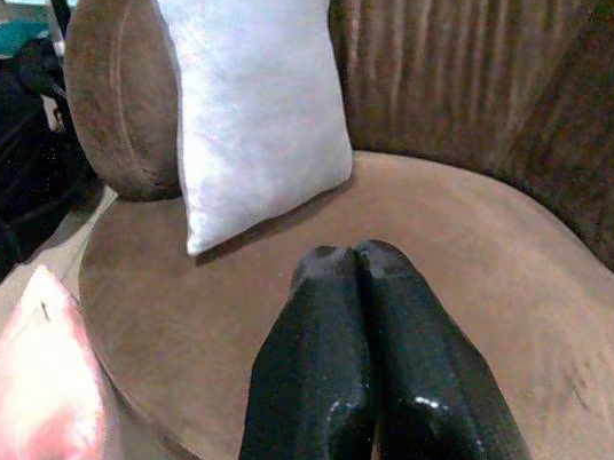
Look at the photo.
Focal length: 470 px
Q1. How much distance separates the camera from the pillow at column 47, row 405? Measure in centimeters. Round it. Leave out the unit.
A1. 47

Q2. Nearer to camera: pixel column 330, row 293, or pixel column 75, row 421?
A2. pixel column 330, row 293

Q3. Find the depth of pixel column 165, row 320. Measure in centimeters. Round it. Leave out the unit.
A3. 49

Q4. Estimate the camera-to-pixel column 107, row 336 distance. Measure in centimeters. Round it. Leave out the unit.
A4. 50

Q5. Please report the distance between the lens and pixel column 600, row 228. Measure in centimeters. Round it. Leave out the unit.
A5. 58

